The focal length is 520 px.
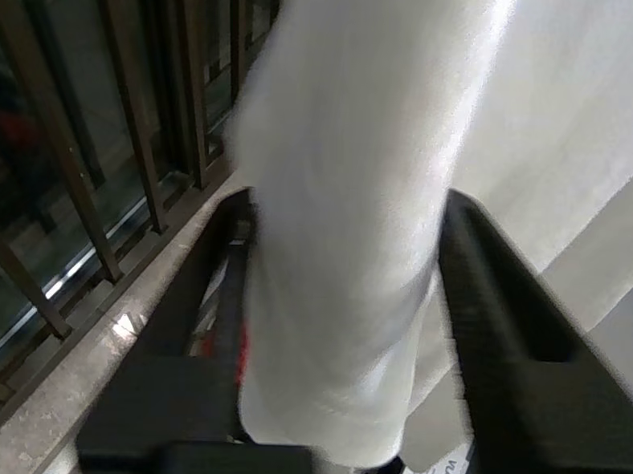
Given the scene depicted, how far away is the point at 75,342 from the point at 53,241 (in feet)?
0.768

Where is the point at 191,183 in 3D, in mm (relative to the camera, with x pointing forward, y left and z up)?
(1044, 253, 109)

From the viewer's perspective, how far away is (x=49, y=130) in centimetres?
62.8

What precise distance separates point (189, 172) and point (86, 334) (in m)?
0.358

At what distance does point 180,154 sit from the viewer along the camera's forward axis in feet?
3.208

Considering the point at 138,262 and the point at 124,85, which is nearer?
the point at 124,85

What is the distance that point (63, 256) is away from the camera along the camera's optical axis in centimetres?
82.2

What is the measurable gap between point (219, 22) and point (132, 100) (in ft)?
0.700

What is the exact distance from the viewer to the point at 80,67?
63.6 cm

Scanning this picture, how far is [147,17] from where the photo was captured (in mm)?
698

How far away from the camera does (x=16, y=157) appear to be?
624mm

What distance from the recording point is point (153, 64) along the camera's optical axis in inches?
30.07

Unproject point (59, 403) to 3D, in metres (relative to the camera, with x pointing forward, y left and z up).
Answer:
(0.886, 0.445, -0.287)

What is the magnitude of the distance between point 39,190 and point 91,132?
0.106 metres

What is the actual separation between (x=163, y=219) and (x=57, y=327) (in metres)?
0.269

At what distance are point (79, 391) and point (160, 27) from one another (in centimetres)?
62.7

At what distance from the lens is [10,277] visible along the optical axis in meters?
0.721

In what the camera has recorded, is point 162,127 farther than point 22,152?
Yes

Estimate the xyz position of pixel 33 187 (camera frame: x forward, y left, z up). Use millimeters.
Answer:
(677, 378, 67)

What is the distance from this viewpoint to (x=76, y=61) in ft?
2.047
